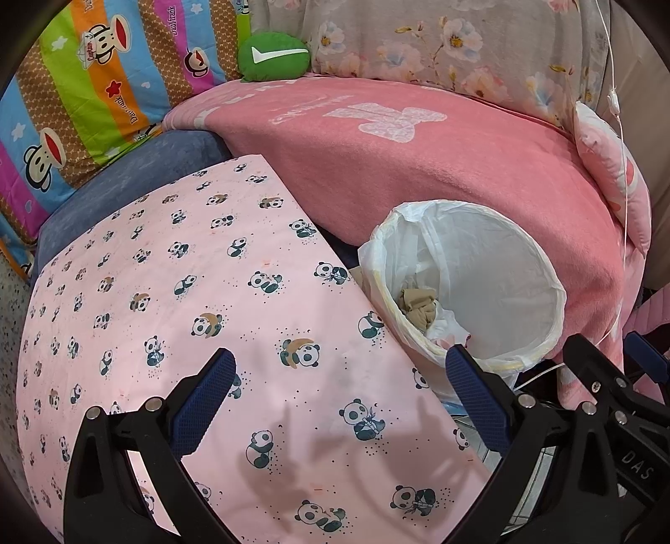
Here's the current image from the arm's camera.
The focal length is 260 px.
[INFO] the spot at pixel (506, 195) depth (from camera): 310 millimeters.
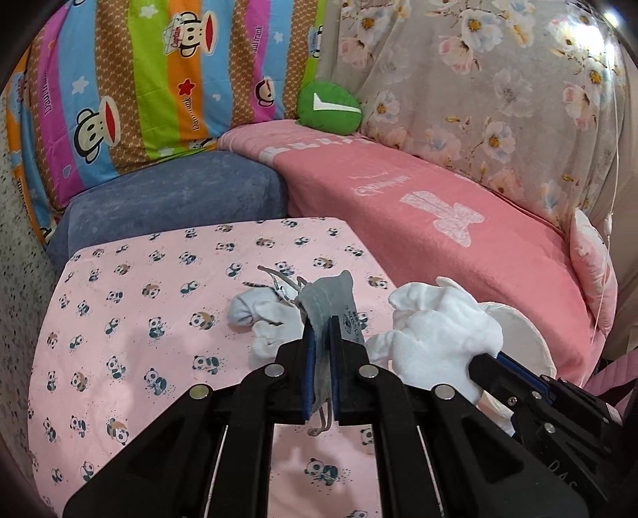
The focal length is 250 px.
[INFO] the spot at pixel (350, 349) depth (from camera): 94 millimeters.
